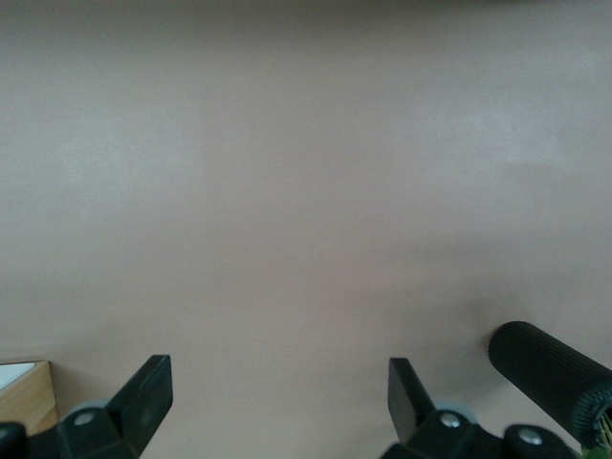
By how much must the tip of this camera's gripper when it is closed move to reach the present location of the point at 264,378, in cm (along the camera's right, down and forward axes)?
(-6.0, 17.6, 42.6)

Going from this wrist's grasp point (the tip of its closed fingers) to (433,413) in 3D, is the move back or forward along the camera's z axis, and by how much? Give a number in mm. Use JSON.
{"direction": "back", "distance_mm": 56}

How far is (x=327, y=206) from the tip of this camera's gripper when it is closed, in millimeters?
412

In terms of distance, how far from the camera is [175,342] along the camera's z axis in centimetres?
57.5

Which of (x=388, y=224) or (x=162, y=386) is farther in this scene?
(x=388, y=224)

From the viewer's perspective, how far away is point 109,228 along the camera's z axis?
0.548 m

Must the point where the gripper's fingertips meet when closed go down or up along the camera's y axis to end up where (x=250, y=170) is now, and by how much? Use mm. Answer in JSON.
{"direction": "up", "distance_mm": 149}

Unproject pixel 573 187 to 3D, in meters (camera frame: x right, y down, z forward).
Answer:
(0.420, -0.068, 0.582)

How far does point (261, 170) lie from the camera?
550mm

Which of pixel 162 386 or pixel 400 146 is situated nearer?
pixel 162 386

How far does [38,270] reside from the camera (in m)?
0.549

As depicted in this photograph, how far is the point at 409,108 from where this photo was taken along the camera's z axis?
552mm

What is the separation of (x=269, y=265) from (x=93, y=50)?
1.298ft

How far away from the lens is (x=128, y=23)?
1.688ft

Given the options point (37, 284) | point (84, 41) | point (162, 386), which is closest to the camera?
point (162, 386)

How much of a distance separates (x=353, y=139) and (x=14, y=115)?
486 millimetres

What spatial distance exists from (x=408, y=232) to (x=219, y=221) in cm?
29.0

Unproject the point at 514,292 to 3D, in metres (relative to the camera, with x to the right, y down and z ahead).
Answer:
(0.336, 0.099, 0.597)

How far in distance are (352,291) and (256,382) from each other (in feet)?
0.694

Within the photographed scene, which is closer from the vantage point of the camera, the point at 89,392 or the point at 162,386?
the point at 162,386

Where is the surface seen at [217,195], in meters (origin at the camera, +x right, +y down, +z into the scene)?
(-0.135, -0.053, 0.551)

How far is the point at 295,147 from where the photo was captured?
549mm

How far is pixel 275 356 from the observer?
0.586 meters

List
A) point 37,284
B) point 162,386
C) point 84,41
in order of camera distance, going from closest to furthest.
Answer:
1. point 162,386
2. point 84,41
3. point 37,284

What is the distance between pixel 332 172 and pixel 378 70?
16.4cm

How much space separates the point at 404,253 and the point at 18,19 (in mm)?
643

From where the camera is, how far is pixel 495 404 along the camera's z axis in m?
0.620
